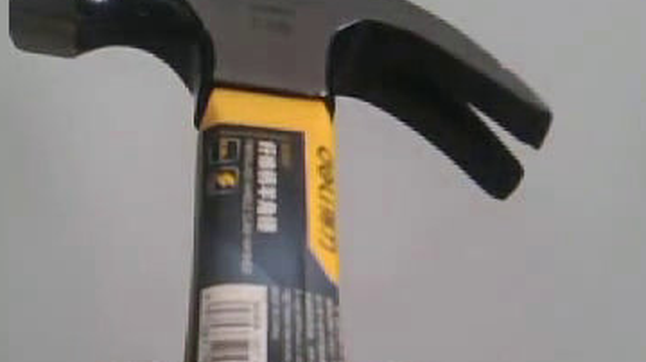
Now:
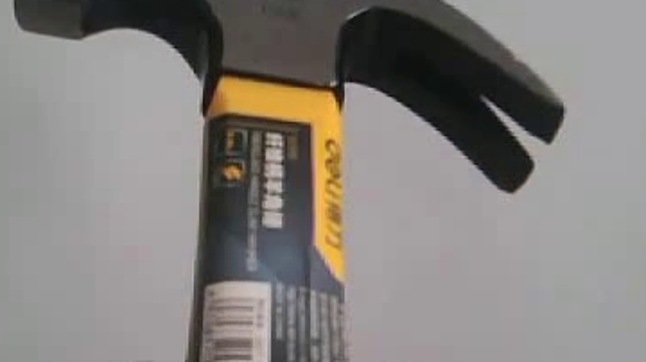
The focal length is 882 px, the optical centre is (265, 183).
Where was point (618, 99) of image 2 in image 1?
[595, 11]
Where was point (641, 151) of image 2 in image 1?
[626, 59]
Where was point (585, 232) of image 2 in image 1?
[582, 150]
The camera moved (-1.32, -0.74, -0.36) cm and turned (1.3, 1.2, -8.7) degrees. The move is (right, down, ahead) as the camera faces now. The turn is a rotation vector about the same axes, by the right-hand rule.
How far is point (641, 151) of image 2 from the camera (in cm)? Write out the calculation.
Same point in image 1: (626, 59)
Lens distortion: small
Corrected for the turn = (626, 59) rotated by (-1.3, -1.2, 8.7) degrees = (617, 134)
Parallax in x = 617 - 641 = -24 px
Pixels from centre = 617 - 265 = 352 px
Depth = (focal length * move right - pixels from centre * move ahead) / parallax = (882 * (-1.32) - 352 * (-0.36)) / (-24) = (-1164.24 - (-126.72)) / (-24) = -1037.52 / (-24) = 43.2 cm
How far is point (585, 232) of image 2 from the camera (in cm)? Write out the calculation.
Same point in image 1: (582, 150)
Lens distortion: small
Corrected for the turn = (582, 150) rotated by (-1.3, -1.2, 8.7) degrees = (561, 217)
Parallax in x = 561 - 585 = -24 px
Pixels from centre = 561 - 265 = 296 px
Depth = (focal length * move right - pixels from centre * move ahead) / parallax = (882 * (-1.32) - 296 * (-0.36)) / (-24) = (-1164.24 - (-106.56)) / (-24) = -1057.68 / (-24) = 44.1 cm
